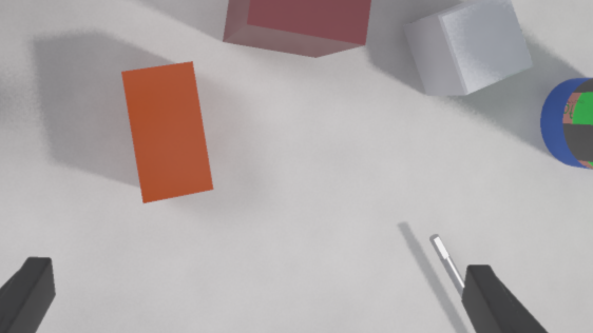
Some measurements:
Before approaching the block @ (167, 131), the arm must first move 33 millimeters to the left and 6 millimeters up.
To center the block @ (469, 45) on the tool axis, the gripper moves 80 millimeters to the right and 26 millimeters up.
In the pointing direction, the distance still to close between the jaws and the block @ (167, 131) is 72 millimeters.
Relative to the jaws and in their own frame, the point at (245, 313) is 9 millimeters to the left, 80 millimeters down and 84 millimeters forward.
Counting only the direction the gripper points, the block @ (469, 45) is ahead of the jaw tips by 108 millimeters.
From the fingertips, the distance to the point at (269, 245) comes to 110 millimeters.
